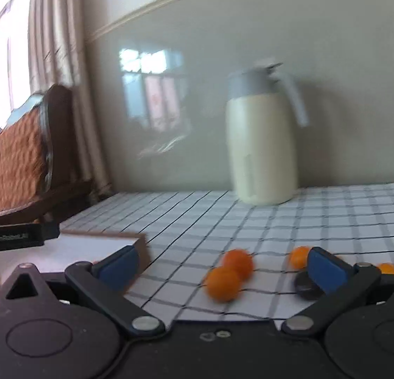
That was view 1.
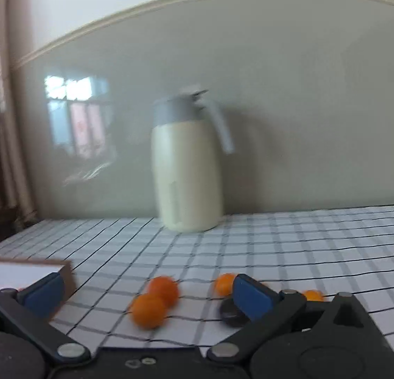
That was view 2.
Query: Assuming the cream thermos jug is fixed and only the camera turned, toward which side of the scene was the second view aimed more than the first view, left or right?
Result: Right.
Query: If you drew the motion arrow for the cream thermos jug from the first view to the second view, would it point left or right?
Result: Left.
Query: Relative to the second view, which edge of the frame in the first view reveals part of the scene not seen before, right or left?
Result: Left.
